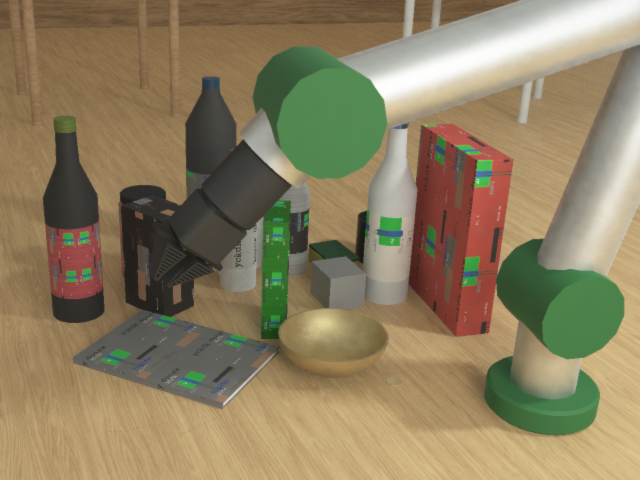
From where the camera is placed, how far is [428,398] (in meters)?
1.079

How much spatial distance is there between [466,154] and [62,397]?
0.633m

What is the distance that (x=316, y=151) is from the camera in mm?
787

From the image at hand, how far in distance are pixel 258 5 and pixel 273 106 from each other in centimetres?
347.9

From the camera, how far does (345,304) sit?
1.300 meters

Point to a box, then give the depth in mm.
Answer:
(458, 226), 1200 mm

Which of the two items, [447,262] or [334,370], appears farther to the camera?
[447,262]

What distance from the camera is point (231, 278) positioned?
1335 millimetres

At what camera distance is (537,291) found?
0.970 m

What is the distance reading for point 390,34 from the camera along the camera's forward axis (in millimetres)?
4032

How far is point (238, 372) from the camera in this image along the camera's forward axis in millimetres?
1099

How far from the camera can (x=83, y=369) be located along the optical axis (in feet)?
3.628

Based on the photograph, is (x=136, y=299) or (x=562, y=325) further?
(x=136, y=299)

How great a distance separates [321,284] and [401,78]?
0.555 metres

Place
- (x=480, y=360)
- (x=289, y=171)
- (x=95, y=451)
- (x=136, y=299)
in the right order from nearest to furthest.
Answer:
1. (x=289, y=171)
2. (x=95, y=451)
3. (x=480, y=360)
4. (x=136, y=299)

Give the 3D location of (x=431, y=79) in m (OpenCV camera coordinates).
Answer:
(0.110, -0.158, 0.813)

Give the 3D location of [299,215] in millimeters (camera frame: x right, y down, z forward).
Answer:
(-34, -41, 1371)

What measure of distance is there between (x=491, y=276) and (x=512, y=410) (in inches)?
9.76
